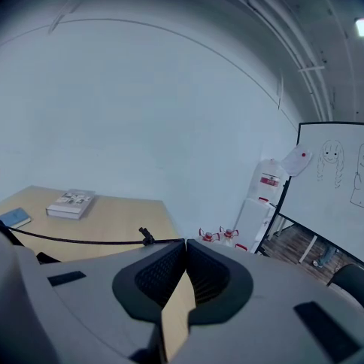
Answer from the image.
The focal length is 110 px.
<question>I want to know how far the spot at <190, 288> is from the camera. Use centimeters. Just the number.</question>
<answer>22.5</answer>
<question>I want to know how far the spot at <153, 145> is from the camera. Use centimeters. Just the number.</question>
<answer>67.0</answer>
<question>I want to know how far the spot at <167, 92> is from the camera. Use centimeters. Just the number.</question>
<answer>59.9</answer>
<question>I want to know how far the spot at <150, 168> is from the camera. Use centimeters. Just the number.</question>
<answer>70.2</answer>
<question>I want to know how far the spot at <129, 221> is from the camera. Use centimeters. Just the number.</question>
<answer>44.4</answer>
